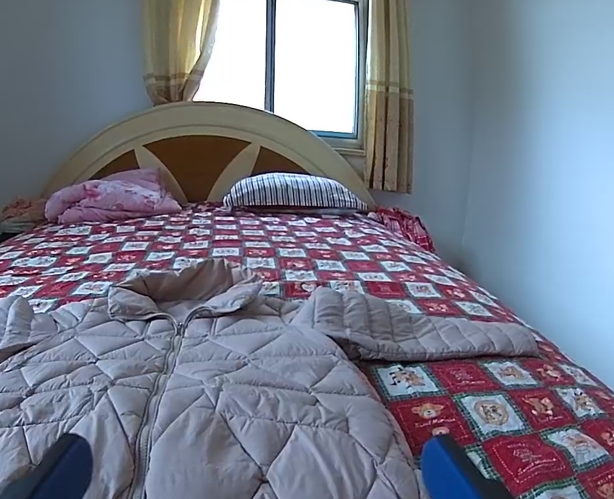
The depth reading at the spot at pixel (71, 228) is one hundred thirty-seven centimetres.
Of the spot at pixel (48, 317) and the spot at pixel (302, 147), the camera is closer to the spot at pixel (48, 317).
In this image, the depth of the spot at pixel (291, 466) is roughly twenty-seven centimetres.
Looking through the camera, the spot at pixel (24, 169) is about one hundred eighty-seven centimetres away.
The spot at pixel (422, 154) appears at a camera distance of two hundred twenty-eight centimetres.
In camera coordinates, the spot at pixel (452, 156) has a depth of two hundred thirty-two centimetres.
